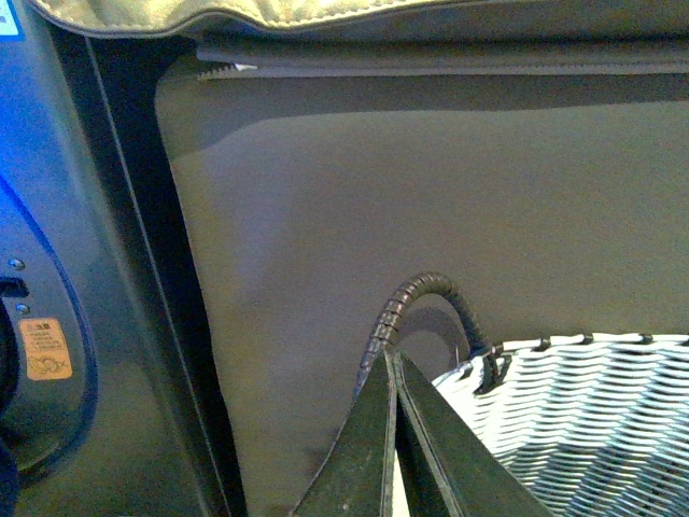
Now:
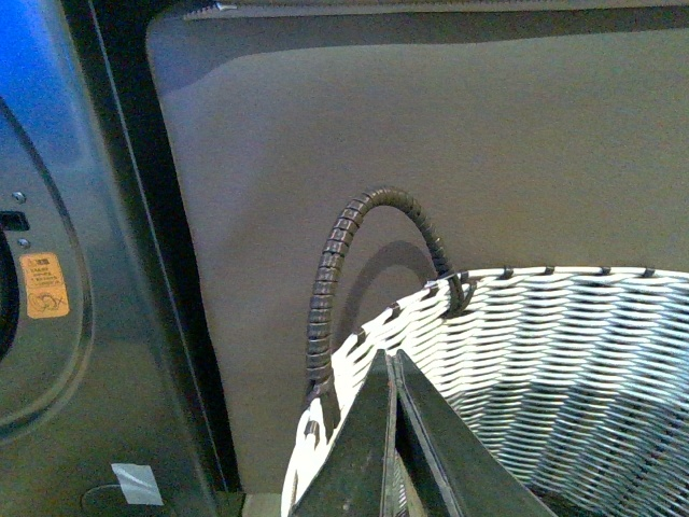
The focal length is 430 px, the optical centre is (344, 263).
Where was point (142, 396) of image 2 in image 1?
[150, 454]
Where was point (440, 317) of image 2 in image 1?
[473, 393]
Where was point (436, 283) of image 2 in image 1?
[471, 364]
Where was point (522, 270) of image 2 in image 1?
[559, 340]
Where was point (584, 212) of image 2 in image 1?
[626, 280]
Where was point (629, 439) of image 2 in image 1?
[660, 502]
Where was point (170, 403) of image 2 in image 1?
[179, 460]
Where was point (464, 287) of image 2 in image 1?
[499, 361]
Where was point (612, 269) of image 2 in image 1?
[653, 337]
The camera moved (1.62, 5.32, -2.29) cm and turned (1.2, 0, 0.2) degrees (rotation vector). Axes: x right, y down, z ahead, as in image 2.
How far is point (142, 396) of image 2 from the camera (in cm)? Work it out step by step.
Match in image 1: (150, 454)
Lens distortion: small
Corrected for the turn = (150, 454) rotated by (-1.2, 0, -0.2) degrees = (149, 466)
Disparity in y = 466 - 396 = 70 px
Pixels from centre = 466 - 263 = 203 px
Depth = (focal length * move down - pixels from centre * move ahead) / disparity = (430 * 5.32 - 203 * (-2.29)) / 70 = (2287.6 - (-464.87)) / 70 = 2752.47 / 70 = 39.3 cm
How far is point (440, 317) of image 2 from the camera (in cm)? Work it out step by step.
Match in image 1: (473, 393)
Lens distortion: small
Corrected for the turn = (473, 393) rotated by (-1.2, 0, -0.2) degrees = (474, 402)
Disparity in y = 402 - 317 = 85 px
Pixels from centre = 402 - 263 = 139 px
Depth = (focal length * move down - pixels from centre * move ahead) / disparity = (430 * 5.32 - 139 * (-2.29)) / 85 = (2287.6 - (-318.31)) / 85 = 2605.91 / 85 = 30.7 cm
